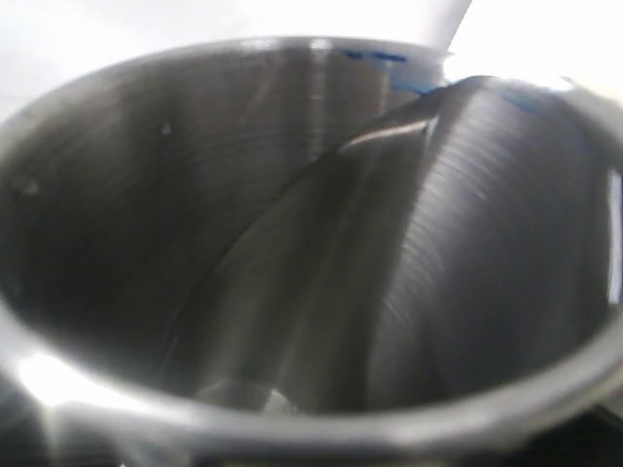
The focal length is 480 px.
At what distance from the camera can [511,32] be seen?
0.43m

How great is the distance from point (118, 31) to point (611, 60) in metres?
0.34

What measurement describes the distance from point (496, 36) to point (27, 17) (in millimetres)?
384

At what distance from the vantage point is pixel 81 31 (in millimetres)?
331

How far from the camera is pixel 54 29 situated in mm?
323

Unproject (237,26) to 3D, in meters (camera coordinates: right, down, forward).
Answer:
(-0.058, -0.150, 0.390)

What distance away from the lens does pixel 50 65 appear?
0.32 m

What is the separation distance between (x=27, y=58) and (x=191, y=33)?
115 mm

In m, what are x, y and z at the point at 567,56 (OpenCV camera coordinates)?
(0.196, -0.118, 0.368)

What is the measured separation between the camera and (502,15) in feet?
1.51

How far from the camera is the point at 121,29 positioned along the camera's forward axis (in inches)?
13.57

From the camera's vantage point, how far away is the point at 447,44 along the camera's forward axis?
0.52 metres

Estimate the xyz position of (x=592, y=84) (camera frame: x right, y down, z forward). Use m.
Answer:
(0.196, -0.088, 0.335)

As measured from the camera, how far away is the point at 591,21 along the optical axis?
36.8cm

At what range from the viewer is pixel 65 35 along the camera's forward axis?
326mm
